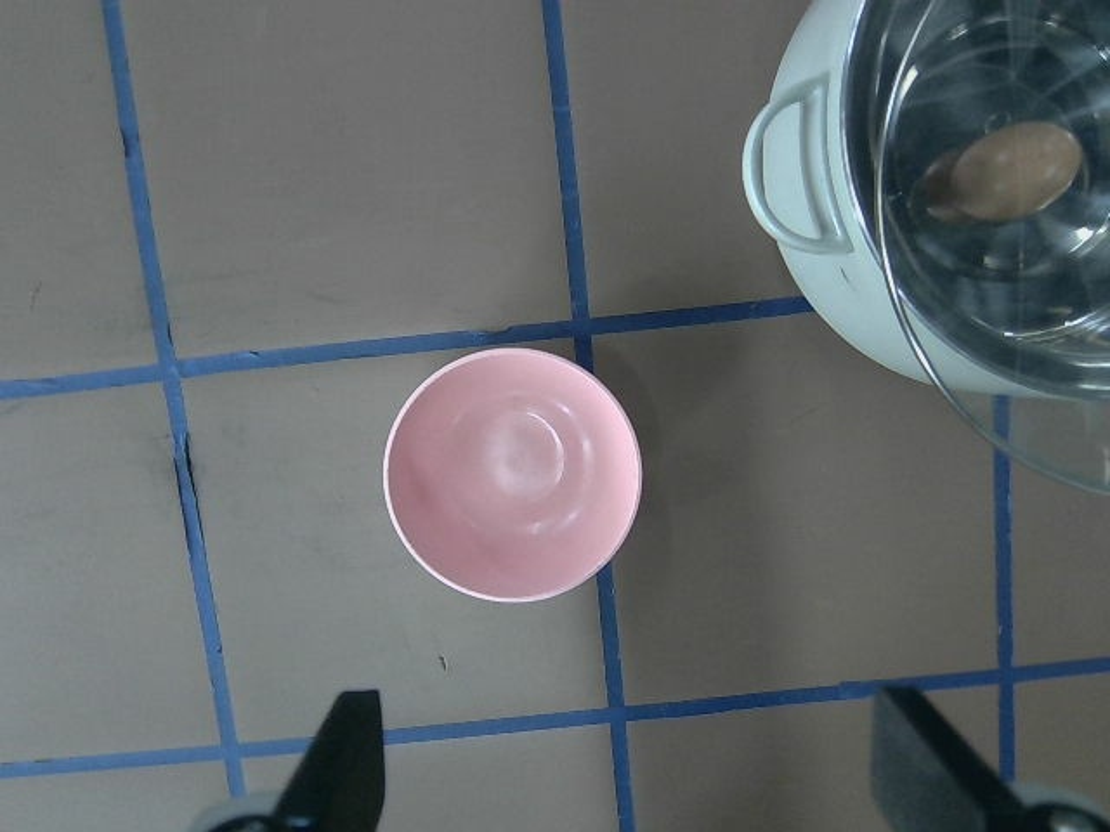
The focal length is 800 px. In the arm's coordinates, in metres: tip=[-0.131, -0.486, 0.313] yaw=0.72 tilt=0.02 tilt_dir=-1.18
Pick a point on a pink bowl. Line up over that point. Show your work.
Pink bowl: at (510, 451)
Going straight down, the gripper lands at: (585, 457)
Error right in the image ≈ -0.042 m
Error up in the image ≈ 0.002 m
Image right, in the arm's axes = (cos(yaw), sin(yaw)) = (cos(0.72), sin(0.72)) = (0.752, 0.659)
Image up, in the arm's axes = (-sin(yaw), cos(yaw)) = (-0.659, 0.752)
Move = error right × image right + error up × image up = -0.042 × (0.752, 0.659) + 0.002 × (-0.659, 0.752) = (-0.033, -0.026) m
New position = tip + move = (-0.131, -0.486) + (-0.033, -0.026) = (-0.164, -0.512) m
Distance to move = √((-0.033)² + (-0.026)²) = 0.042 m
Lined up already (within 0.02 m)? 0.042 ≥ 0.02, so no
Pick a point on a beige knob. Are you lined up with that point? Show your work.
Beige knob: at (1018, 169)
Going straight down, the gripper lands at: (585, 457)
Error right in the image ≈ 0.204 m
Error up in the image ≈ 0.145 m
Image right, in the arm's axes = (cos(yaw), sin(yaw)) = (cos(0.72), sin(0.72)) = (0.752, 0.659)
Image up, in the arm's axes = (-sin(yaw), cos(yaw)) = (-0.659, 0.752)
Move = error right × image right + error up × image up = 0.204 × (0.752, 0.659) + 0.145 × (-0.659, 0.752) = (0.058, 0.243) m
New position = tip + move = (-0.131, -0.486) + (0.058, 0.243) = (-0.073, -0.243) m
Distance to move = √(0.058² + 0.243²) = 0.250 m
Lined up (within 0.02 m)? 0.250 ≥ 0.02, so no
